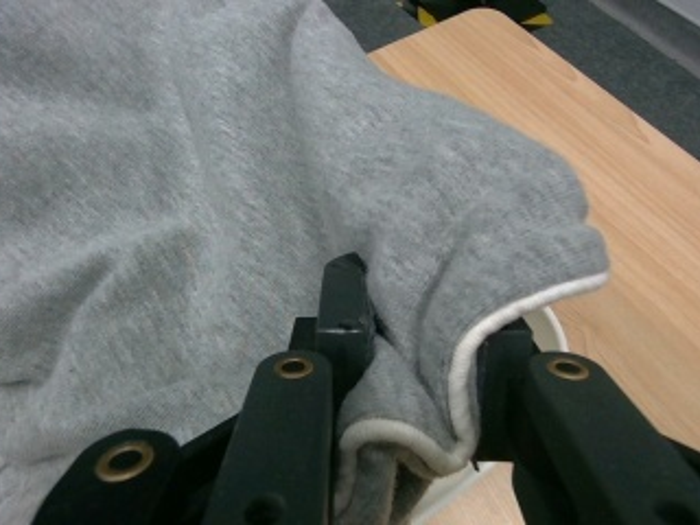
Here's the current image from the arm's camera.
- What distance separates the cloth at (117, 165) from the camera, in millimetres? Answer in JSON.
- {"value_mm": 148}
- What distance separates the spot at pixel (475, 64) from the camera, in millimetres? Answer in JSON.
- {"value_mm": 423}
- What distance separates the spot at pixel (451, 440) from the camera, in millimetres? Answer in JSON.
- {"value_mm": 77}
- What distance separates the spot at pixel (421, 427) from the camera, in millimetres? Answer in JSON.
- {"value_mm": 74}
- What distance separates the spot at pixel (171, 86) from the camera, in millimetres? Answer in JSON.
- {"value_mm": 160}
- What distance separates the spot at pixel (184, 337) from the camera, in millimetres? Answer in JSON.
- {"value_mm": 136}
